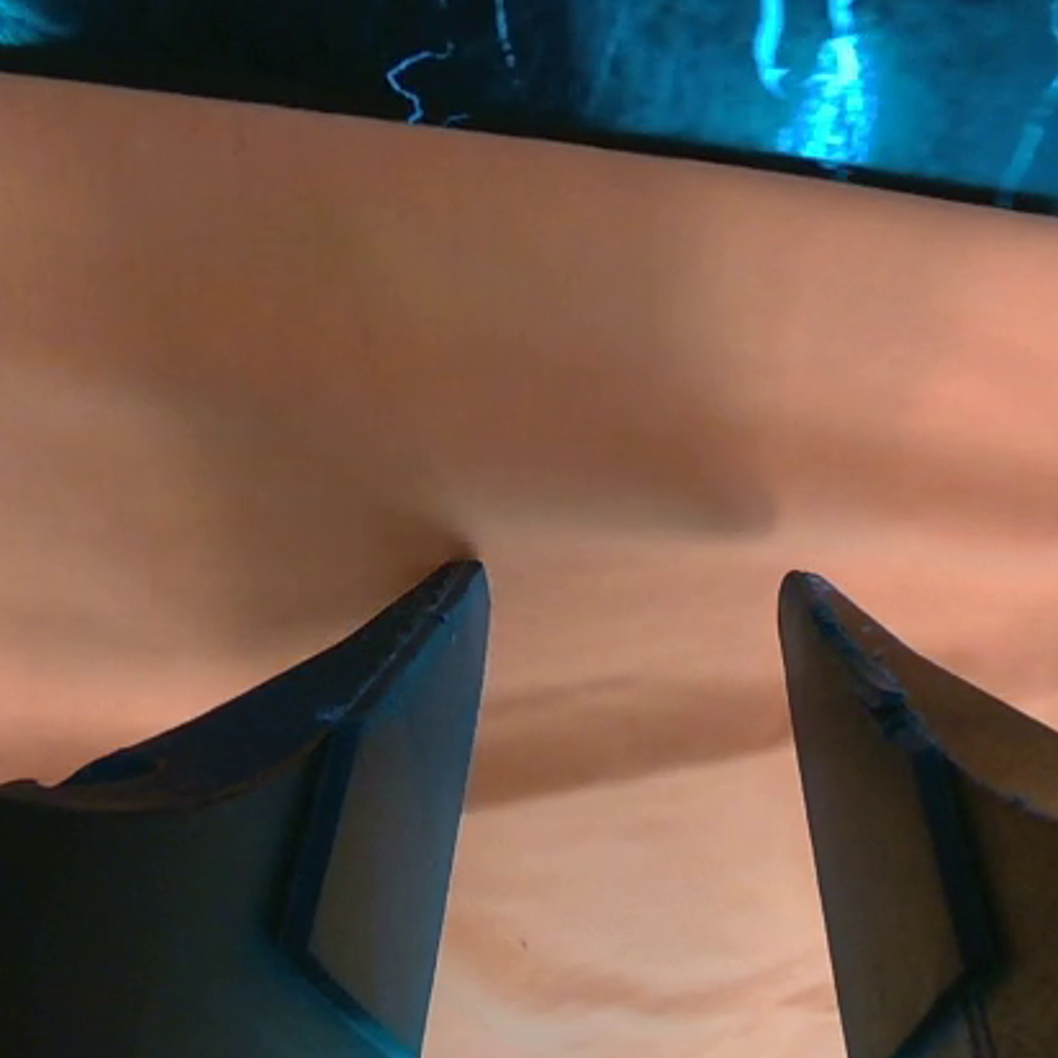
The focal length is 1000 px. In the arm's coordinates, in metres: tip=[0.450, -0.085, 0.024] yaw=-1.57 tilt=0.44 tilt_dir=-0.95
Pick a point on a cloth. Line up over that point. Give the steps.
Cloth: at (183, 373)
Spot straight below the gripper: (611, 548)
Offset right in the image ≈ -0.053 m
Offset up in the image ≈ 0.042 m
Image right, in the arm's axes = (cos(yaw), sin(yaw)) = (cos(-1.57), sin(-1.57)) = (0.001, -1.000)
Image up, in the arm's axes = (-sin(yaw), cos(yaw)) = (1.000, 0.001)
Move = offset right × image right + offset up × image up = -0.053 × (0.001, -1.000) + 0.042 × (1.000, 0.001) = (0.042, 0.053) m
Target = tip + move = (0.450, -0.085) + (0.042, 0.053) = (0.492, -0.032) m
Length of the move = √(0.042² + 0.053²) = 0.068 m
Already lined up (within 0.02 m)? 0.068 ≥ 0.02, so no
